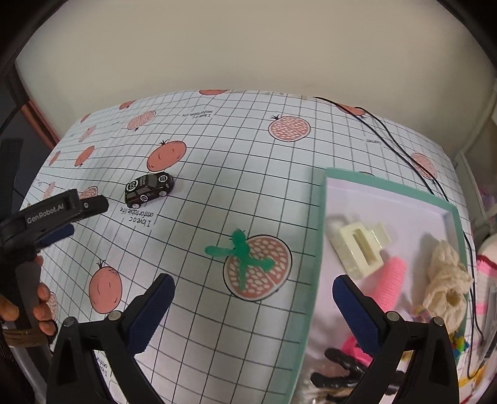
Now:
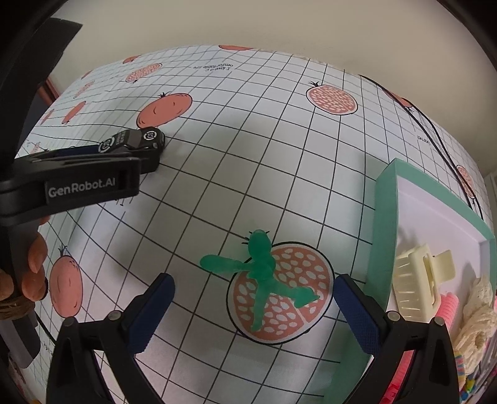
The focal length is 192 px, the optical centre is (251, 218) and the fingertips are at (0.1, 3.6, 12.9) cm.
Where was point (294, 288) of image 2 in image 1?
[264, 262]
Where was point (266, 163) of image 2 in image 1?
[241, 188]
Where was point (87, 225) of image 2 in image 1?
[122, 243]
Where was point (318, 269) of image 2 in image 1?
[278, 249]
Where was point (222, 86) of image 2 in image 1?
[206, 132]
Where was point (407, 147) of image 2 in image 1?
[354, 152]
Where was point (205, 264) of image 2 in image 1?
[208, 254]
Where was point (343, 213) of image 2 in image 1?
[295, 212]
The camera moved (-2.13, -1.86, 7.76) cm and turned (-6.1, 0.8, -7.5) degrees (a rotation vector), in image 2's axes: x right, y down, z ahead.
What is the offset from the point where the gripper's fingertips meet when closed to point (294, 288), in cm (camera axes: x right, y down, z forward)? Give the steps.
In image 1: (264, 262)
Lens distortion: small
With the camera's turn undone = (264, 262) rotated by (6.1, -0.8, 7.5) degrees = (257, 242)
Shift in y = 242 − 288 = -46 px
Pixels from centre = 242 − 218 = 24 px
Depth = (focal length × move down − pixels from centre × move ahead) ÷ shift = (192 × (-1.86) − 24 × 7.76) ÷ (-46) = (-357.12 − 186.24) ÷ (-46) = -543.36 ÷ (-46) = 11.8 cm
Right of the camera ≈ 2.8 cm
Down from the camera ≈ 4.6 cm
Offset = (right, down, depth) − fingertips = (2.8, 4.6, 11.8) − (0.1, 3.6, 12.9) = (2.7, 1.0, -1.1) cm
Between the fingers? maybe
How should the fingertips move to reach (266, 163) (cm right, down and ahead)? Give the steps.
In image 1: (241, 188)
Lens distortion: too large to triangulate
Depth by eye ≈ 14.5 cm
Right of the camera ≈ 1.2 cm
Down from the camera ≈ -4.3 cm
Offset = (right, down, depth) − fingertips = (1.2, -4.3, 14.5) − (0.1, 3.6, 12.9) = (1.1, -7.9, 1.6) cm
Between the fingers? no
